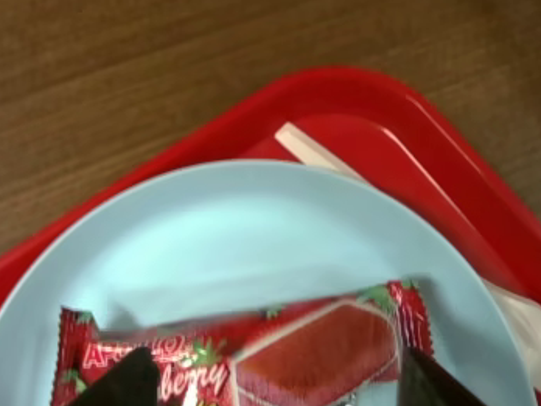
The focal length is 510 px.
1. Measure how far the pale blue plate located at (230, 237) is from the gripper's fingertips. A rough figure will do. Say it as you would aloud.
eleven centimetres
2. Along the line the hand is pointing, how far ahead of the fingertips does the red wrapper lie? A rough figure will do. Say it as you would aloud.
six centimetres
